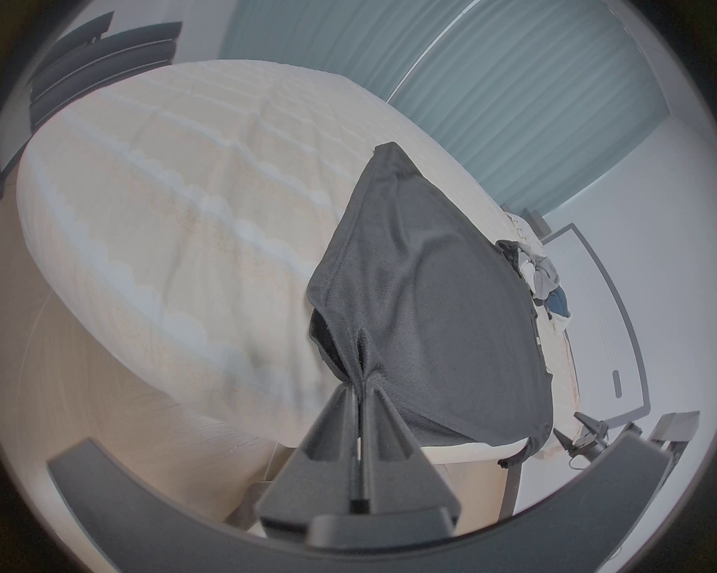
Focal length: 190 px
Depth of the spot at (464, 220) from the viewer? -> 346 millimetres
Find how much deeper the spot at (411, 217) is than the spot at (272, 355) in this image. -> 133 millimetres
How far away does the spot at (503, 274) sit from the point where this was shot? -> 361 millimetres
I'd like the distance from the camera to the spot at (213, 290). -> 95 millimetres
When you look at this picture and think about how far things are from the camera, which would you say is nearer, the spot at (496, 135) or the spot at (279, 160)? -> The spot at (279, 160)
